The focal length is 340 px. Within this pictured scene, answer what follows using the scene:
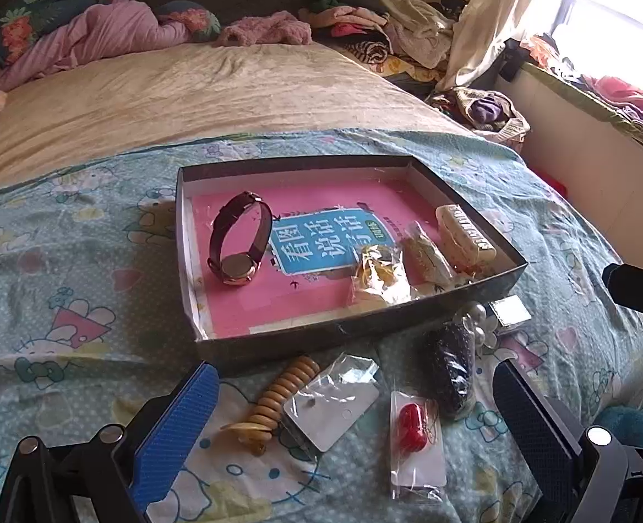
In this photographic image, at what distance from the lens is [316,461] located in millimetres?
180

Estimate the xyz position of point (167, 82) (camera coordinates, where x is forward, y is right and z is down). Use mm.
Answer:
(693, -388, -437)

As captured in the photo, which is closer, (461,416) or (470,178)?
(461,416)

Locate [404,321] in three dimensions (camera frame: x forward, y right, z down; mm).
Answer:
(250, 63, 46)

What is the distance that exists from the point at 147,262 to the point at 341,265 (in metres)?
0.173

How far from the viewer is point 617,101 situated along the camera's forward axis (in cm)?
113.0

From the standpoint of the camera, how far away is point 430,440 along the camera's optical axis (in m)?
0.194

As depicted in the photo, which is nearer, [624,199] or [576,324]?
[576,324]

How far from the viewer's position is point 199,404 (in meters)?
0.094

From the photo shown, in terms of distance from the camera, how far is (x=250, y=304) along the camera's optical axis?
25.4 centimetres

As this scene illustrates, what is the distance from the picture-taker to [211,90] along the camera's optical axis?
0.645 m

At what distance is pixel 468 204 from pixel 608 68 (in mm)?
2076

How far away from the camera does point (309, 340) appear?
21.4 centimetres

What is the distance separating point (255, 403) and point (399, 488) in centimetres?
10.5

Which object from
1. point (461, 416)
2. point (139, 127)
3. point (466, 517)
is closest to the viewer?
point (466, 517)

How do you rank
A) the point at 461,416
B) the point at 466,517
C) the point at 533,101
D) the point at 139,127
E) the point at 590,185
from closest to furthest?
the point at 466,517 < the point at 461,416 < the point at 139,127 < the point at 590,185 < the point at 533,101

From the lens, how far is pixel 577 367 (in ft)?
0.823

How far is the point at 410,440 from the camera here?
18.2 cm

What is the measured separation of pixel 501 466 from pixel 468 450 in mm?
32

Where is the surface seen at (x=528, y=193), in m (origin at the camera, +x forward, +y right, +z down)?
(0.495, 0.352, -0.121)

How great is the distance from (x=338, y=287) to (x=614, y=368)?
31.7 centimetres

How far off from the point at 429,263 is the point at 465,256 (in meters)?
0.049
